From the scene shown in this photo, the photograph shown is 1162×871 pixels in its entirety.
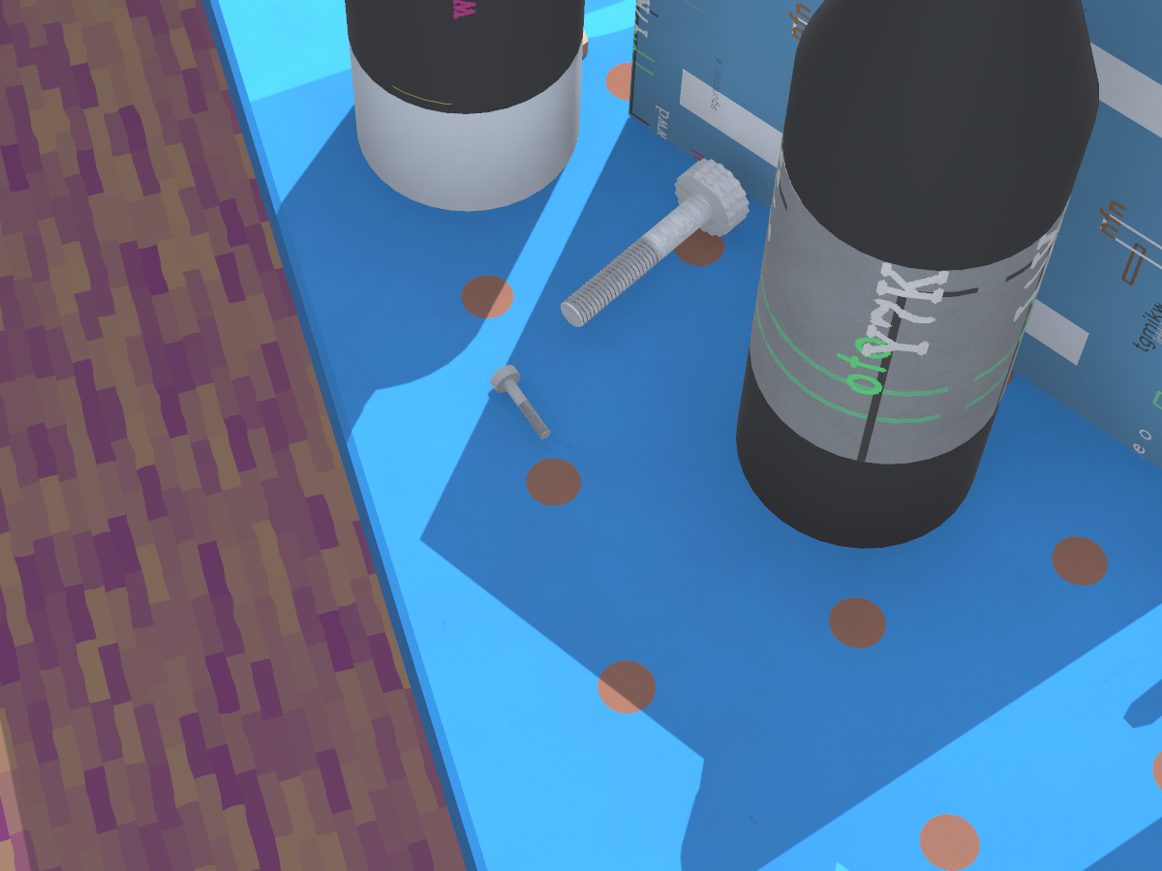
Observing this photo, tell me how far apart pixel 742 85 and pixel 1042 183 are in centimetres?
14.9

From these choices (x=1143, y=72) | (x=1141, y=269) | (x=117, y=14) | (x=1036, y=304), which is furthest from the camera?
(x=117, y=14)

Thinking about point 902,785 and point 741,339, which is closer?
point 902,785

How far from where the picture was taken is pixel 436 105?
56.9 centimetres

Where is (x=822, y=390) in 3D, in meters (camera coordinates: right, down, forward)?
(0.053, -0.010, 0.505)

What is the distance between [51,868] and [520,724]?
848 mm

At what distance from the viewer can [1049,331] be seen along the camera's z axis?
0.561m

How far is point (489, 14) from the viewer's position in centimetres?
54.1

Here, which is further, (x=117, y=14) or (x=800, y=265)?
(x=117, y=14)

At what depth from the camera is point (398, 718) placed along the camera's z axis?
136.0cm

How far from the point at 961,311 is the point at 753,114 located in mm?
129

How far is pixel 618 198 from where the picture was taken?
0.608 metres

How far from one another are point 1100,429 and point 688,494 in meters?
0.105

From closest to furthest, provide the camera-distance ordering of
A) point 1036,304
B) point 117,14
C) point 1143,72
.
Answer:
point 1143,72, point 1036,304, point 117,14

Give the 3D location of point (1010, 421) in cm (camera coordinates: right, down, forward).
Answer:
(10.7, -0.4, 57.5)

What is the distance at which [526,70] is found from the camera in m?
0.563

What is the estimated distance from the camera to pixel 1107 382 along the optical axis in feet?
1.833

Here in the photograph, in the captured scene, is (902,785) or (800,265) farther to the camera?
(902,785)

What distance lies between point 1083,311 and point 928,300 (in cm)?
9.4

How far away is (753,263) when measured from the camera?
599 millimetres

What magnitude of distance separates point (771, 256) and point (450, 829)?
87.8 centimetres

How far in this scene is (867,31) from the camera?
0.428 meters

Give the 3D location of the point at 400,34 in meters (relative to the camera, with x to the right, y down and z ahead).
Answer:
(-0.043, -0.096, 0.551)
